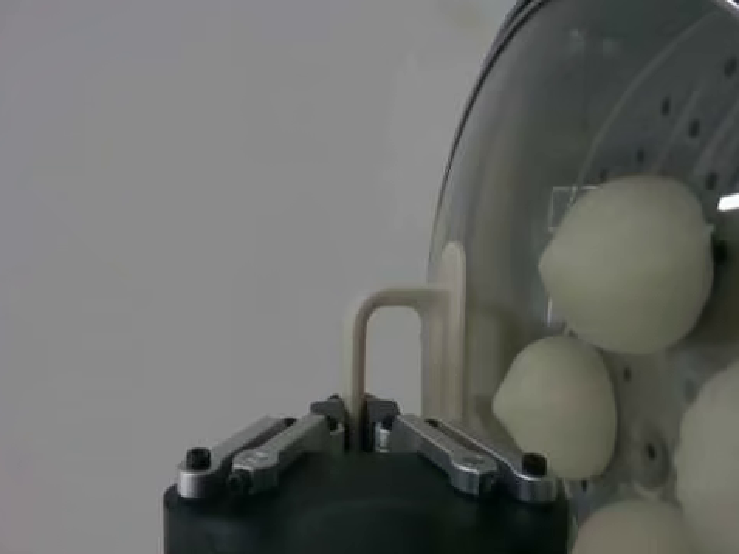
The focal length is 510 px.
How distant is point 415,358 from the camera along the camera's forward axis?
54.7 centimetres

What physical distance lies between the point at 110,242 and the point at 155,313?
90mm

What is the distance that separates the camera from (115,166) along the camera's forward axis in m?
0.51

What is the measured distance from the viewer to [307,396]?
1.744 ft

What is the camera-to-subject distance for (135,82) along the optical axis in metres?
0.51

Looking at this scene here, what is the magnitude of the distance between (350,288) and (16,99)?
399mm

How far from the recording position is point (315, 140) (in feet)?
1.74

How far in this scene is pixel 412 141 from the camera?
0.54 m

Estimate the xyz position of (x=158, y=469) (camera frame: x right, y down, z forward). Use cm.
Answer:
(-22.1, 20.1, 51.5)

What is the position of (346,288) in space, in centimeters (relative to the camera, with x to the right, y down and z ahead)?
(-2.6, 1.2, 54.1)

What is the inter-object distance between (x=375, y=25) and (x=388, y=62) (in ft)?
0.14

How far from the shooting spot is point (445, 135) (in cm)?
54.1

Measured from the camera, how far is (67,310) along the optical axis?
1.695 feet

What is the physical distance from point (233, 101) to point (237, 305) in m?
0.21

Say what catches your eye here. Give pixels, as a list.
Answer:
- handle (361,341)
